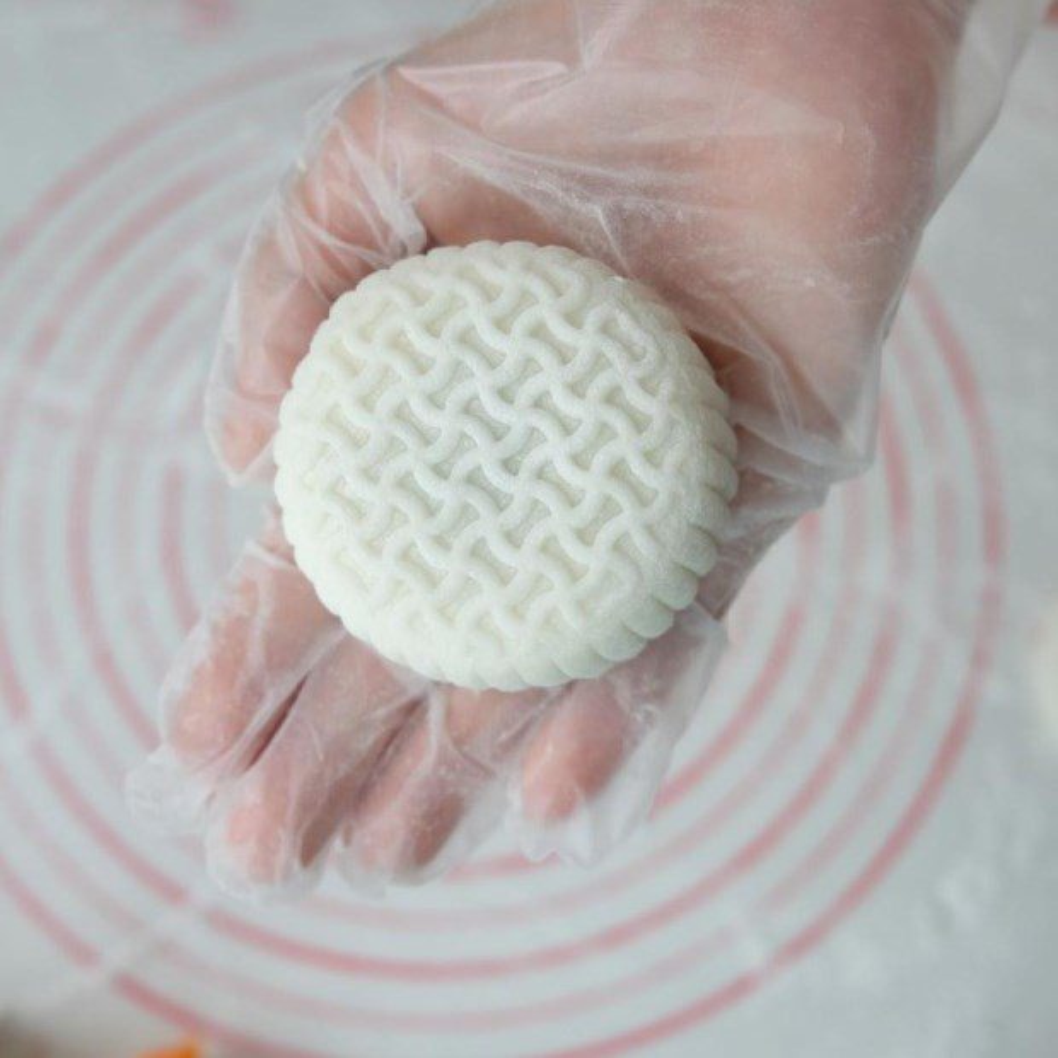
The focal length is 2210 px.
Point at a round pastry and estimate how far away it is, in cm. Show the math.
Pixel: (504, 465)
Edge pixels: (285, 396), (719, 533)
Apparent span = sqrt((719 - 285)**2 + (533 - 396)**2) = 455 px
Actual span ~ 6.9 cm
Distance = focal length * actual span / apparent span = 2210 * 6.9 / 455 = 33.5 cm
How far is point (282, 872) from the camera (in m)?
0.362
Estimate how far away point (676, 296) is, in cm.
36.6
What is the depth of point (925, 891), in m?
0.420
